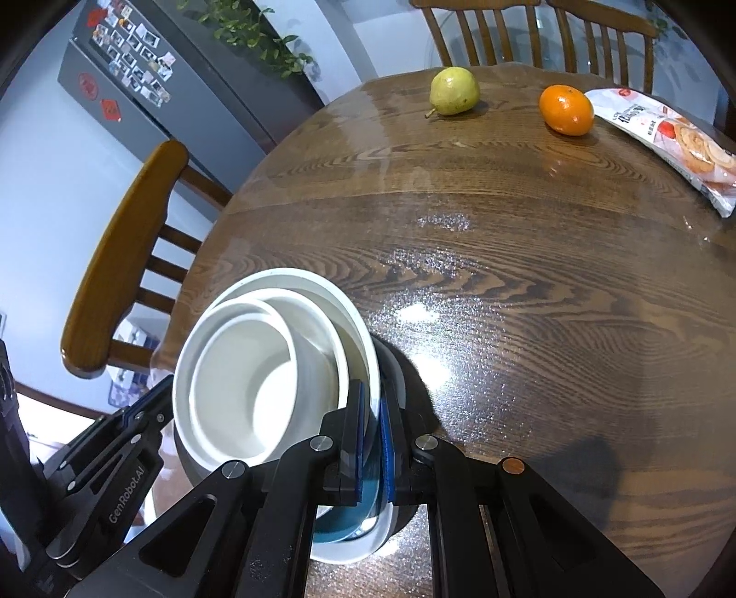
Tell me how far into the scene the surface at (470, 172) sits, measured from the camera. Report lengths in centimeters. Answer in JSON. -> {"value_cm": 22.0}
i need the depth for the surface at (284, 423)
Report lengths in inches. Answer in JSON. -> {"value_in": 3.9}
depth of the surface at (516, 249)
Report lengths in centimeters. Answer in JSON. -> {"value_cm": 17.8}
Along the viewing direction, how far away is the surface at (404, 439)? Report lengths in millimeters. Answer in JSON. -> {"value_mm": 81}
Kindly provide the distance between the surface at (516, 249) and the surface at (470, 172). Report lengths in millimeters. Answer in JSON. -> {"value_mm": 92}
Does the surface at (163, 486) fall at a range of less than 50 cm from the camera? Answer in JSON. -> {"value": true}
